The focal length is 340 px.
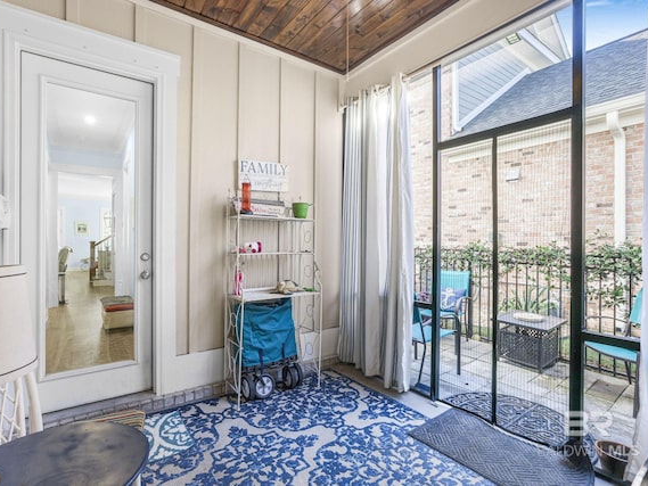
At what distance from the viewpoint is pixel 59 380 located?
217 centimetres

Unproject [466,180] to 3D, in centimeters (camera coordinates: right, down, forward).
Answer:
(104, -46, 254)

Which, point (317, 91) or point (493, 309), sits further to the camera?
point (317, 91)

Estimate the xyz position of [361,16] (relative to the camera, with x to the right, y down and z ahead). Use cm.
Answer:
(28, -173, 260)

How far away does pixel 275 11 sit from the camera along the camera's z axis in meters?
2.51

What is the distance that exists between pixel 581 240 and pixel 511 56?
1314mm

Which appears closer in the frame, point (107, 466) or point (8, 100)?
point (107, 466)

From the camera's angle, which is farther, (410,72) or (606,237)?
(410,72)

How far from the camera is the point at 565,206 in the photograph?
2034 mm

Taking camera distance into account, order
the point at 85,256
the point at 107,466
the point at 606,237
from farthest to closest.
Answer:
the point at 85,256
the point at 606,237
the point at 107,466

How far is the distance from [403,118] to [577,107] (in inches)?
45.3

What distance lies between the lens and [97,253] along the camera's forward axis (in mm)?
2364

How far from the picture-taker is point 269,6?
2.45m

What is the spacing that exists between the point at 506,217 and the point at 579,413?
3.95 ft

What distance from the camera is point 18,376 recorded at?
0.78 meters

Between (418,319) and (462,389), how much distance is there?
0.61 meters

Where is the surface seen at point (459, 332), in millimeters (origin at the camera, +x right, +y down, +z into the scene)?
(1035, 691, 2639)

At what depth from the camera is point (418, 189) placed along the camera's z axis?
283 centimetres

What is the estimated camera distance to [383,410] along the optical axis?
2.50 m

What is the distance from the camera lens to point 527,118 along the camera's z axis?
2.17 meters

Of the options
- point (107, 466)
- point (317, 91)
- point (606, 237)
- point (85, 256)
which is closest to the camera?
point (107, 466)

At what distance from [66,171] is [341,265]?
2.36 meters

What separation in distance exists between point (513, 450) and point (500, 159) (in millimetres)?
1808
